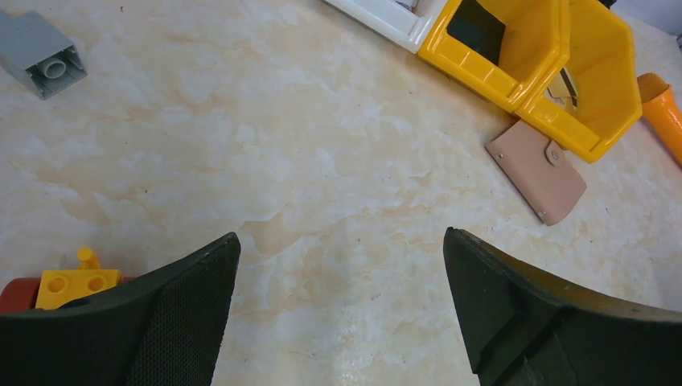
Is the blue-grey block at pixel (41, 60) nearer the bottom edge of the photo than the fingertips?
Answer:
No
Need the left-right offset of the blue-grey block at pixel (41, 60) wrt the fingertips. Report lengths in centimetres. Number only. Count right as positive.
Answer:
-17.4
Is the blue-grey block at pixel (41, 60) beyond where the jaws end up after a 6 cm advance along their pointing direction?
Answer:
Yes
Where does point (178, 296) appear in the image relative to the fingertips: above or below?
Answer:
Below
